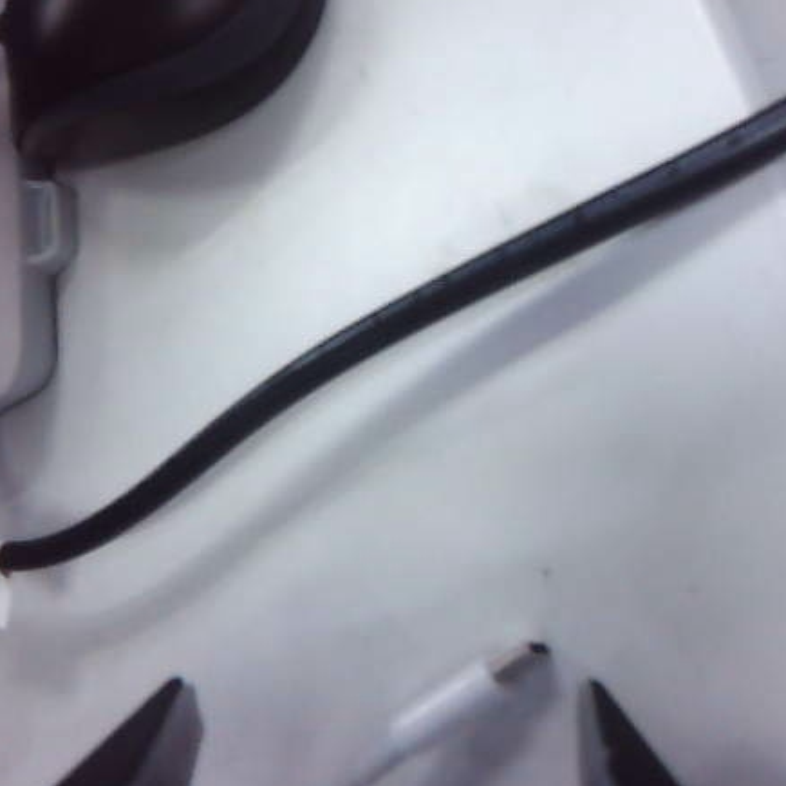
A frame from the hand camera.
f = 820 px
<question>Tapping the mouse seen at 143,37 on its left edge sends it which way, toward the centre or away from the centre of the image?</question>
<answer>Toward the centre</answer>
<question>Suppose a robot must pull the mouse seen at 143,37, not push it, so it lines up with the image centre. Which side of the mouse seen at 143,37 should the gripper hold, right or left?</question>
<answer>Right</answer>
